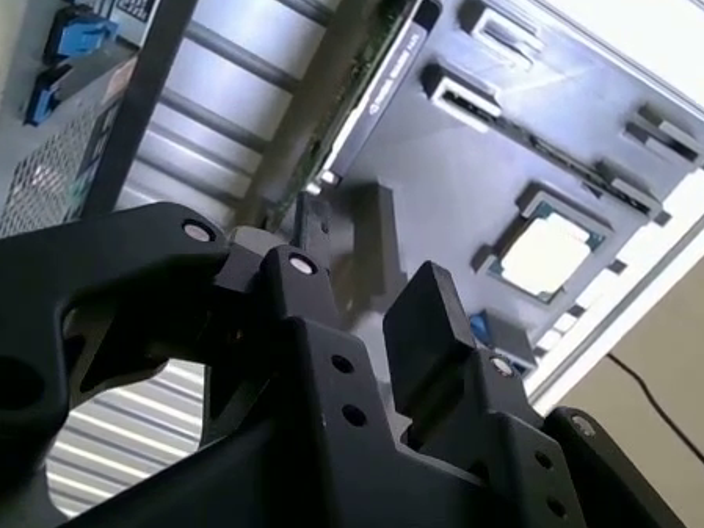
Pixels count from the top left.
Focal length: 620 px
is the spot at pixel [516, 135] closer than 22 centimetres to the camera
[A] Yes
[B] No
B
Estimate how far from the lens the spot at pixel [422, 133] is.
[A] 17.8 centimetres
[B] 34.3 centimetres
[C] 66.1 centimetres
B
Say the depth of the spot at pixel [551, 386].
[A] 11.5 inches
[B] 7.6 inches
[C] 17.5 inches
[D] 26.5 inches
C
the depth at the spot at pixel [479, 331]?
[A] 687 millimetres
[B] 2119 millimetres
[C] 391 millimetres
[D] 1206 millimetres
C
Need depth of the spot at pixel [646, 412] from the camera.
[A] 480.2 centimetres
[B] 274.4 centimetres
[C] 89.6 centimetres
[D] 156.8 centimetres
D
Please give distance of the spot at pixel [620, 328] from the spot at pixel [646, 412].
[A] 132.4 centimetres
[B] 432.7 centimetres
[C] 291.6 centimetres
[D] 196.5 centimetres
A
